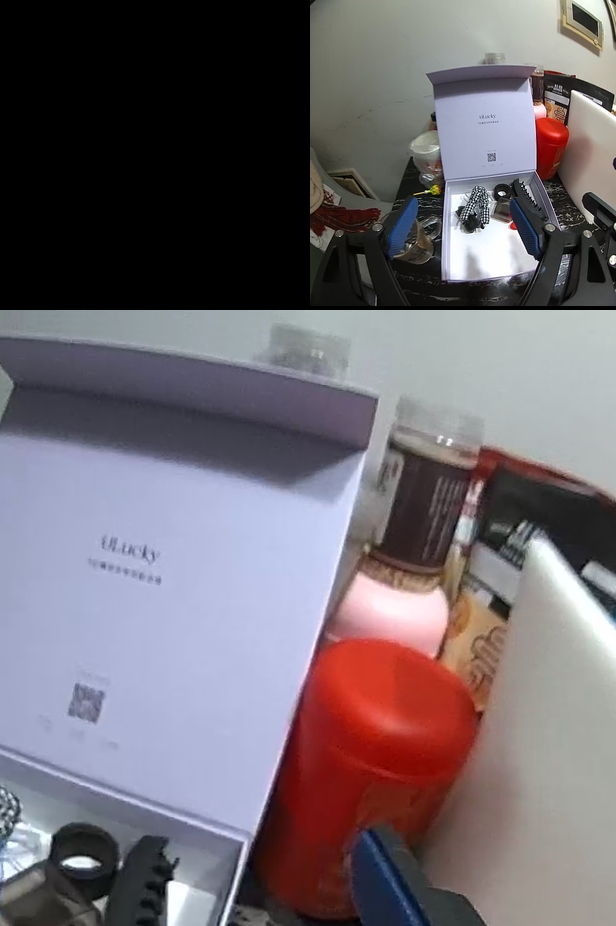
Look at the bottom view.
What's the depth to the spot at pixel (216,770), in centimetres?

32.4

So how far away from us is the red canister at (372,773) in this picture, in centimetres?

29.7

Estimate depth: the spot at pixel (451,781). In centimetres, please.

31.5

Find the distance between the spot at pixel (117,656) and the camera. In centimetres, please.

32.7

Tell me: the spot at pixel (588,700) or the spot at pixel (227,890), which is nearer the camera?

spot at pixel (588,700)

